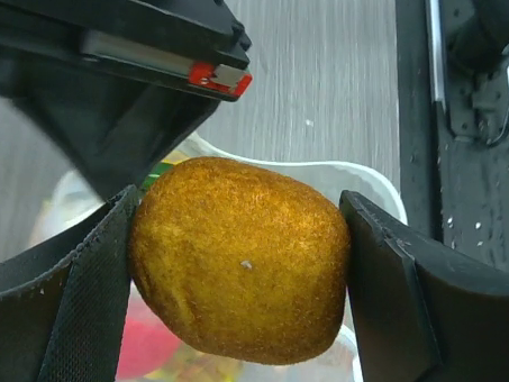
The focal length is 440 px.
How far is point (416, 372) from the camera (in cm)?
8.1
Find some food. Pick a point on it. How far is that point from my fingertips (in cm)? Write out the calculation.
Where the fingertips would meet: pixel (244, 198), depth ≈ 14.9 cm
Food: pixel (239, 247), depth ≈ 11.3 cm
Forward = object depth − fingertip depth = 11.3 − 14.9 = -3.6 cm
Right of the fingertips ≈ 0.0 cm
Down from the fingertips ≈ 0.8 cm
Straight-line distance = √(forward² + right² + down²) = √((-3.6)² + 0.0² + 0.8²) = 3.7 cm
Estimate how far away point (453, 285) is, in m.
0.068
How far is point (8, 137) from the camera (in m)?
0.440
